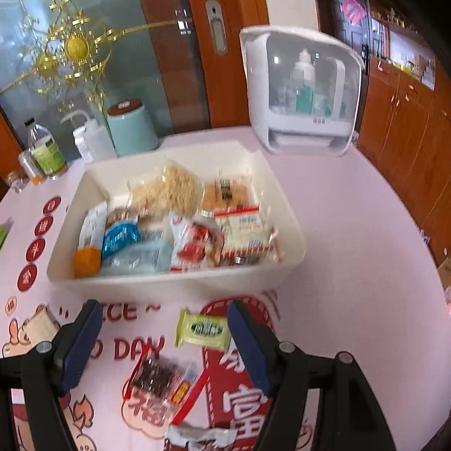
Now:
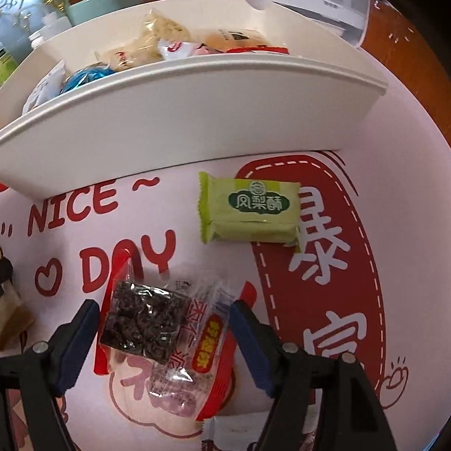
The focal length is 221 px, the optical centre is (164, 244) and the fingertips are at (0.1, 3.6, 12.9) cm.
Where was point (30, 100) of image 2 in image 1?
[85, 233]
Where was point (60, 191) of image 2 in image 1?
[103, 302]
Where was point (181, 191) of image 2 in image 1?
[171, 315]
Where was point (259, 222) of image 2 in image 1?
[205, 339]
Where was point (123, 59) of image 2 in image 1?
[146, 207]
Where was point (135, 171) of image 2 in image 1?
[148, 300]
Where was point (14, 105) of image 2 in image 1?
[73, 233]
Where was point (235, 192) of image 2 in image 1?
[195, 323]
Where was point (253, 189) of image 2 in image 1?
[205, 322]
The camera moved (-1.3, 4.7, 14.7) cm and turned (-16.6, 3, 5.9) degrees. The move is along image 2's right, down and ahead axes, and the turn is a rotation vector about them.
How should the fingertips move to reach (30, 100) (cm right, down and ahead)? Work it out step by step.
In image 1: (85, 233)
Lens distortion: too large to triangulate
Depth by eye ≈ 15.0 cm
Right of the camera ≈ -12.9 cm
Down from the camera ≈ -13.9 cm
Offset = (right, down, depth) − fingertips = (-12.9, -13.9, 15.0) − (0.1, 3.6, 12.9) = (-13.0, -17.5, 2.1) cm
Would the fingertips close on that exact spot? no
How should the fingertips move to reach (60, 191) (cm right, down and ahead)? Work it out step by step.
In image 1: (103, 302)
Lens distortion: too large to triangulate
Depth by eye ≈ 16.9 cm
Right of the camera ≈ -8.9 cm
Down from the camera ≈ -4.4 cm
Offset = (right, down, depth) − fingertips = (-8.9, -4.4, 16.9) − (0.1, 3.6, 12.9) = (-9.0, -8.0, 4.0) cm
Would the fingertips close on that exact spot? no
